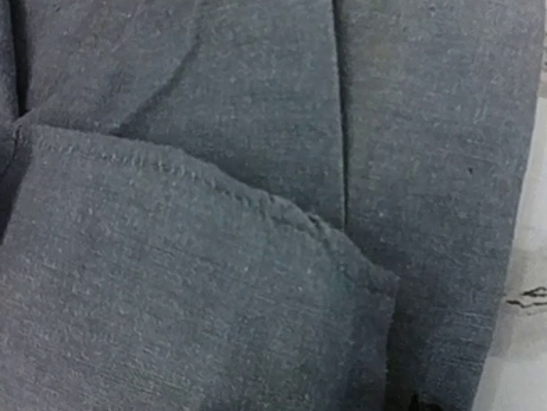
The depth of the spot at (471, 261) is 0.095 m.
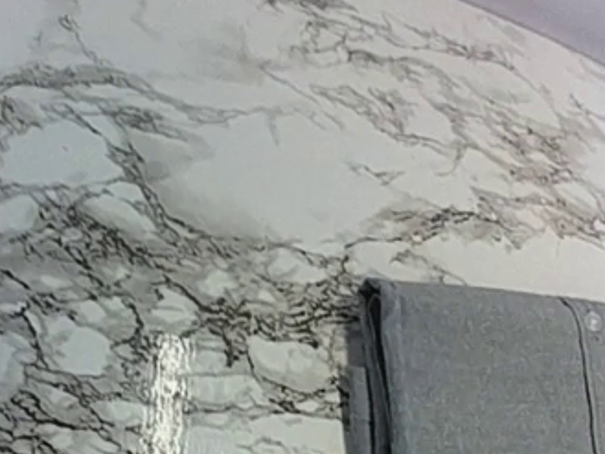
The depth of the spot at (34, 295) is 0.241 m.
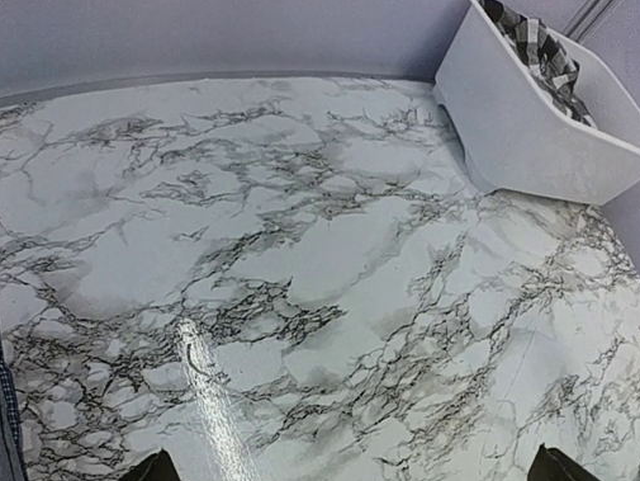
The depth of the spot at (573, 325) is 0.470 m.
